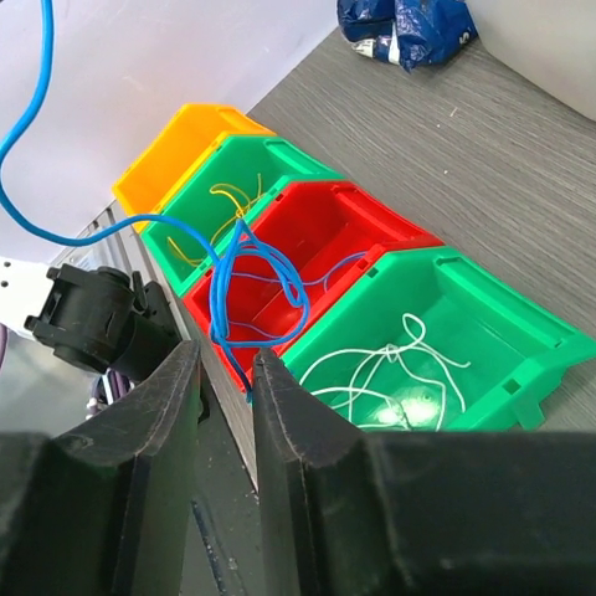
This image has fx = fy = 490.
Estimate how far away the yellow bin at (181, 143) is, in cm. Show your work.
Physical size ≈ 18.1 cm
Edges: (114, 194), (241, 112)
Size in pixels = sqrt((241 - 114)^2 + (194 - 112)^2) = 151 px
Depth = focal length * physical size / size in pixels = 490 * 18.1 / 151 = 58.7 cm
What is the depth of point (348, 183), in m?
0.43
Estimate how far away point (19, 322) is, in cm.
40.8
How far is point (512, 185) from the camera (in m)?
0.38
